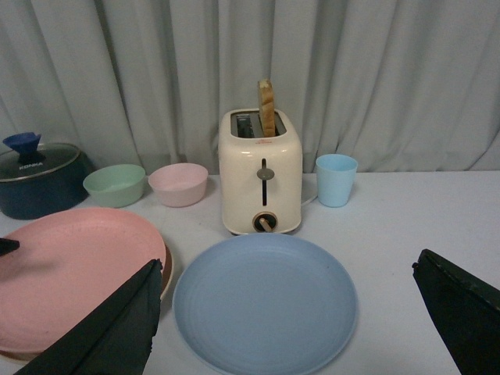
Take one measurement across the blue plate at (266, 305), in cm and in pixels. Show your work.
True span ≈ 22.1 cm
Edge pixels: (173, 303), (357, 303)
Span in pixels = 357 - 173 = 184 px
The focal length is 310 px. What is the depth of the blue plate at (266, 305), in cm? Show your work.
Distance = focal length × true span / span in pixels = 310 × 22.1 / 184 = 37.2 cm
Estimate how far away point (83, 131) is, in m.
0.64
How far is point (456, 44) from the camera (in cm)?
54.1
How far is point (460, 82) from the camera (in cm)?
58.0
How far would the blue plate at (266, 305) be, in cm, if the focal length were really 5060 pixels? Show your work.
Distance = focal length × true span / span in pixels = 5060 × 22.1 / 184 = 607.8 cm
